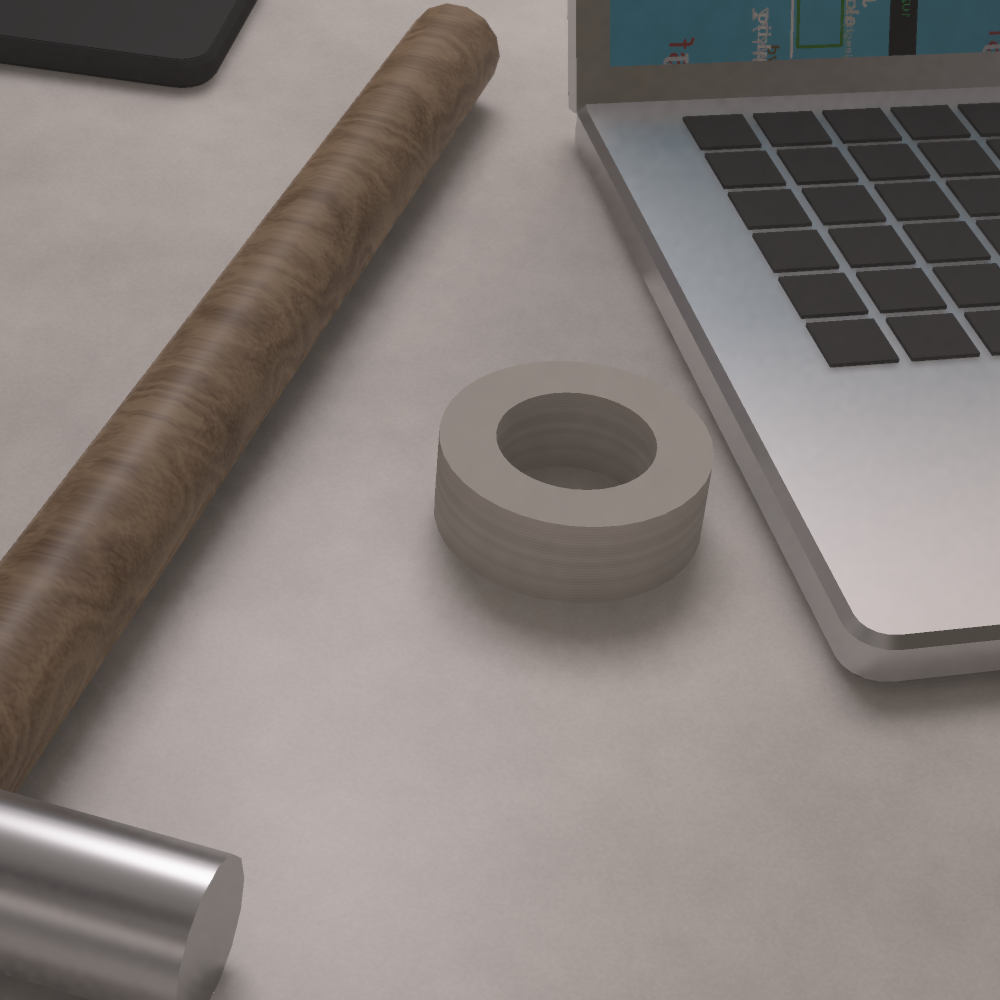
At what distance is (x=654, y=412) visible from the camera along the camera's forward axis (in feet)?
1.399

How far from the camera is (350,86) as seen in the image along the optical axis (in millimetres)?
566

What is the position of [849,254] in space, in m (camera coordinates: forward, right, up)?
(0.492, 0.081, 0.057)

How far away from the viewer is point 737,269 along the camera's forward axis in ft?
1.592

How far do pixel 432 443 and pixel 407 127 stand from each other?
9.7cm

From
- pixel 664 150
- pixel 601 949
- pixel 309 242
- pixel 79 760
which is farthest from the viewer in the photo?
pixel 664 150

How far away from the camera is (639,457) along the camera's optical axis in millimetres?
430

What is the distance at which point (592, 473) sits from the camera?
0.440 metres

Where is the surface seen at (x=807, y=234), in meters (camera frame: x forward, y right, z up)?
(0.498, 0.072, 0.063)

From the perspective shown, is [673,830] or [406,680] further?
[406,680]

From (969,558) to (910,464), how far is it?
3.0 centimetres

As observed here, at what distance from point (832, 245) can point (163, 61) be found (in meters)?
0.184

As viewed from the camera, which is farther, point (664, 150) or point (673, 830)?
point (664, 150)

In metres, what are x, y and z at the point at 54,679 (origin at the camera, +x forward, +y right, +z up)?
(0.354, -0.075, -0.030)

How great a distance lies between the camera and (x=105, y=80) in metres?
0.559

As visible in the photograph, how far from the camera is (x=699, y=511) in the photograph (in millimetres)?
413

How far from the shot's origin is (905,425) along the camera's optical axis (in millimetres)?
442

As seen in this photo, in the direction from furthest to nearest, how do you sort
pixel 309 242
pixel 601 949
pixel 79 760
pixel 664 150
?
pixel 664 150 > pixel 309 242 > pixel 79 760 > pixel 601 949

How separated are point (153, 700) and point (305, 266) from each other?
11.5 centimetres

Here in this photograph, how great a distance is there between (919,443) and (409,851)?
14.9 cm

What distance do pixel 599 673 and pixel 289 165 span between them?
194mm

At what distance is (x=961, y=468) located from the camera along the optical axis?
431 mm

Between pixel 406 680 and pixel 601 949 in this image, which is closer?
pixel 601 949
